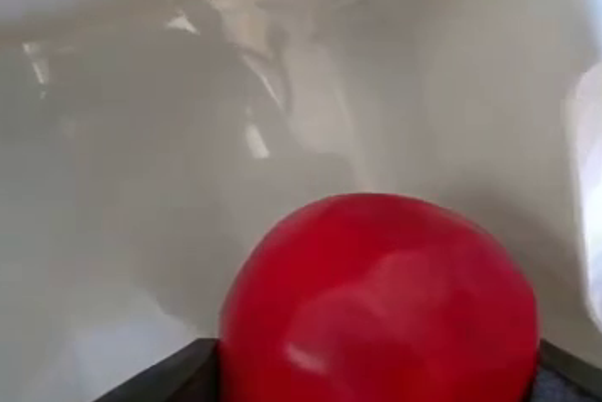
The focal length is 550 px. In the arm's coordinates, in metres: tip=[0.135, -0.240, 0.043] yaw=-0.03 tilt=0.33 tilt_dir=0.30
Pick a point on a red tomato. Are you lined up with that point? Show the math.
Red tomato: at (379, 369)
Spot straight below the gripper: (371, 366)
Gap right in the image ~ -0.007 m
Gap up in the image ~ 0.009 m
Image right, in the arm's axes = (cos(yaw), sin(yaw)) = (cos(-0.03), sin(-0.03)) = (1.000, -0.030)
Image up, in the arm's axes = (-sin(yaw), cos(yaw)) = (0.030, 1.000)
Move = gap right * image right + gap up * image up = -0.007 * (1.000, -0.030) + 0.009 * (0.030, 1.000) = (-0.007, 0.009) m
Goal = tip + move = (0.135, -0.240) + (-0.007, 0.009) = (0.128, -0.231) m
Distance to move = sqrt((-0.007)**2 + 0.009**2) = 0.011 m
Lined up (within 0.02 m)? 0.011 < 0.02, so yes
